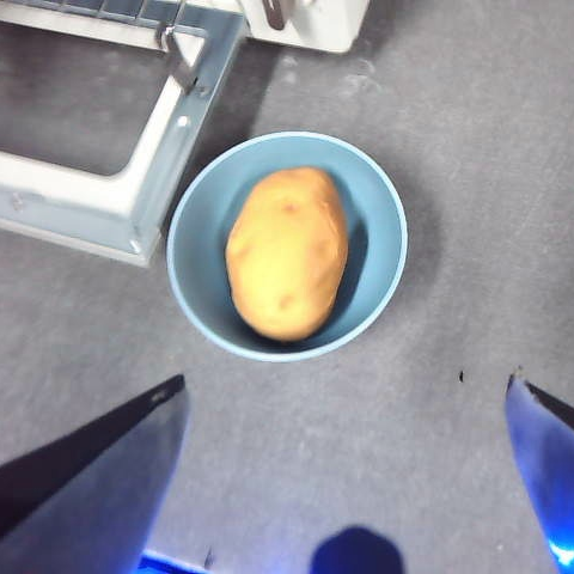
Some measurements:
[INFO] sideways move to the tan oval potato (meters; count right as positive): -0.030
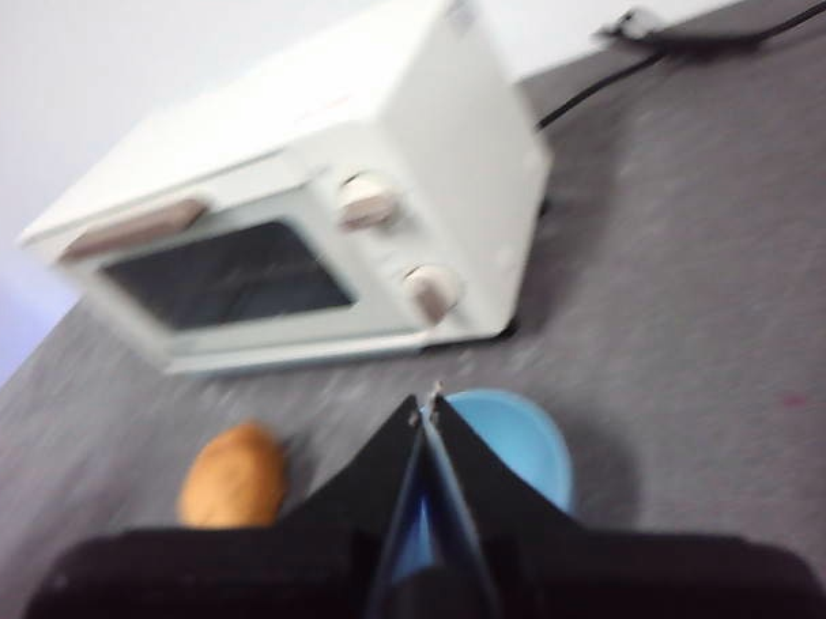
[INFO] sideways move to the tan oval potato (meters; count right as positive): -0.125
